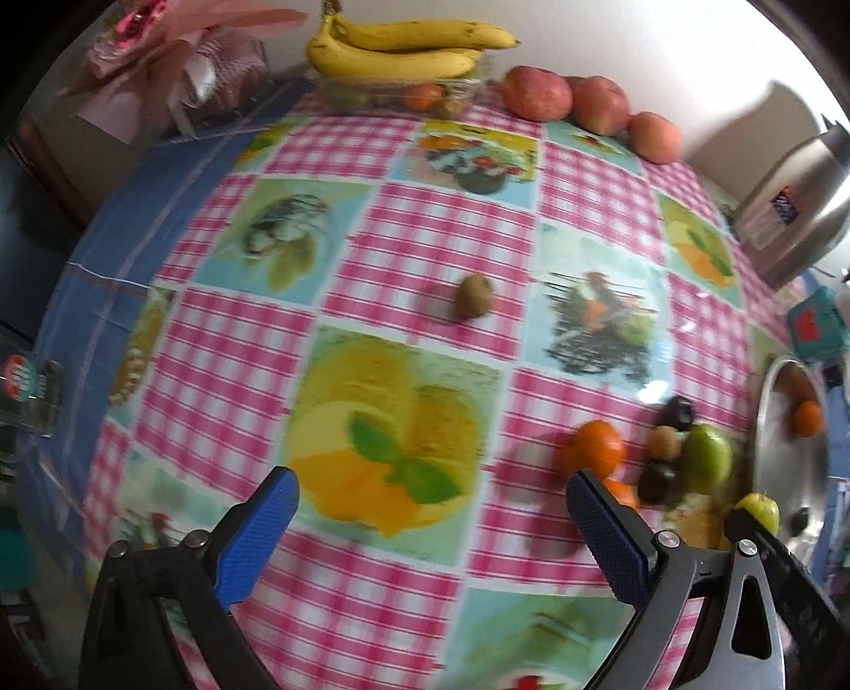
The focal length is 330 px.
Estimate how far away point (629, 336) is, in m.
0.197
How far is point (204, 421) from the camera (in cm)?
17.0
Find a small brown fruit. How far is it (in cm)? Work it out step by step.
Pixel: (473, 298)
Edges: (474, 274), (474, 318)
Apparent size = 318 - 274 = 44 px
Actual size ≈ 2.5 cm
Depth = focal length * actual size / apparent size = 330 * 2.5 / 44 = 18.8 cm
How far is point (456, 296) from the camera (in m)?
0.182
